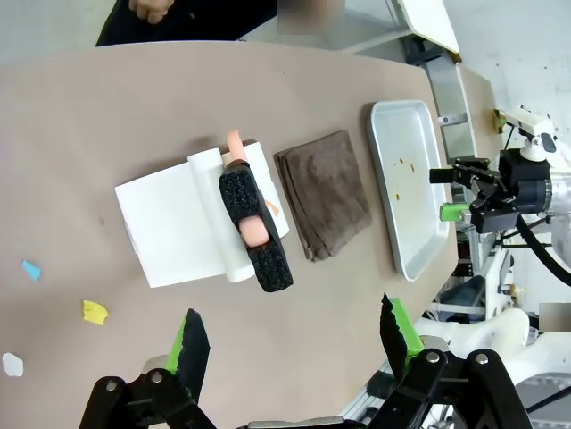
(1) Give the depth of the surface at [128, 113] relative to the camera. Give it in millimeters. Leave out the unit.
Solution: 274
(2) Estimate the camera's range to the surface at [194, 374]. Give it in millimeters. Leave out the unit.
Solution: 115
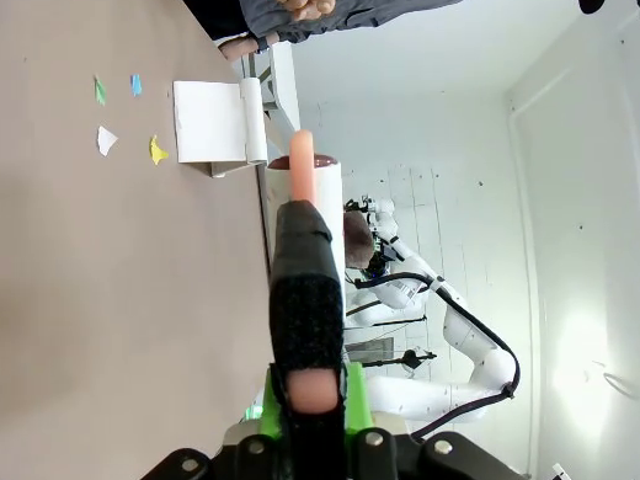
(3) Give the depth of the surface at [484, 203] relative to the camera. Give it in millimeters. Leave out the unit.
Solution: 4399
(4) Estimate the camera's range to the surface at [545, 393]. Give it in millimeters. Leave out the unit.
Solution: 3827
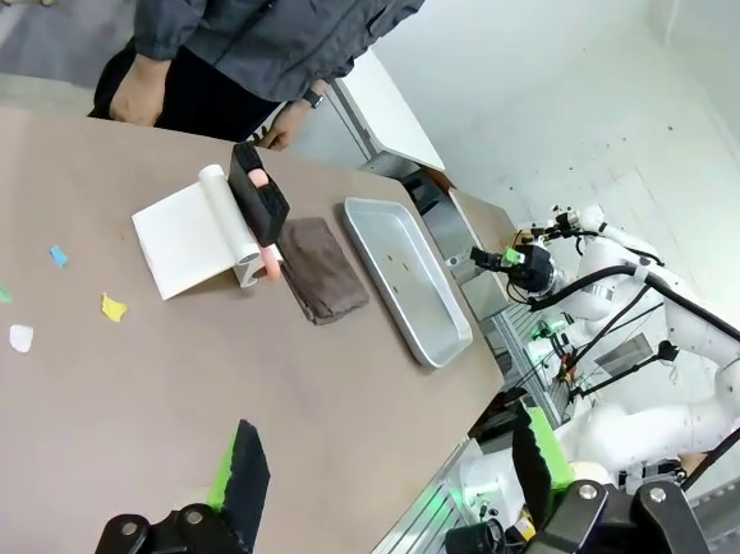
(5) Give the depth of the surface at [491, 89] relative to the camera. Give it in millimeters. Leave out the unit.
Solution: 3977
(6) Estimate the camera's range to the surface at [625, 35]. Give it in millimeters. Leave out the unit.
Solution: 3481
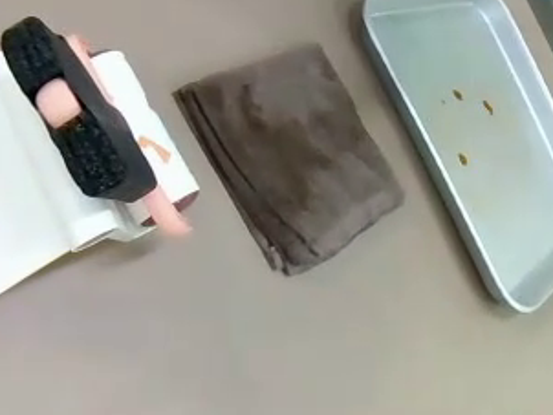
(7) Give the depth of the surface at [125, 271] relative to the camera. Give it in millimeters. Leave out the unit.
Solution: 418
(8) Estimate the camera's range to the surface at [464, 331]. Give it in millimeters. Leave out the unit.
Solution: 596
